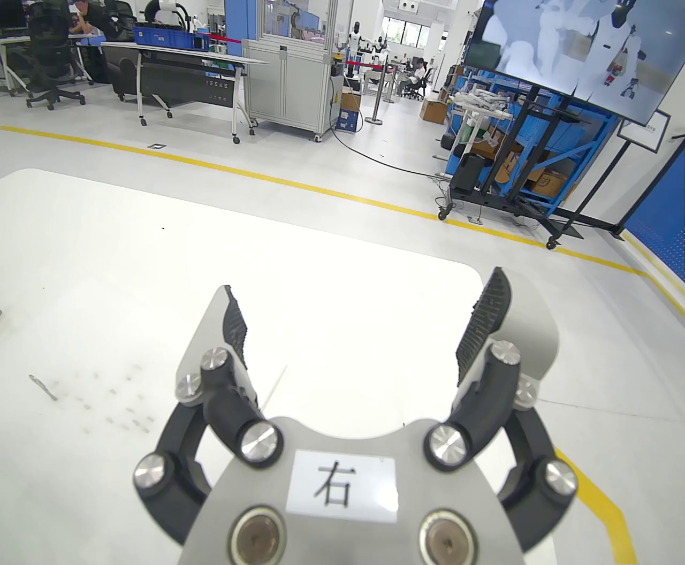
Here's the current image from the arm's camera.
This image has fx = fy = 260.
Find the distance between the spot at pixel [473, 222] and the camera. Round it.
Its depth is about 212 cm.
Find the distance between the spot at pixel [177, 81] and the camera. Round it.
Its depth is about 249 cm.
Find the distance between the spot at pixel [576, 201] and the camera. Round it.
Its depth is about 242 cm.
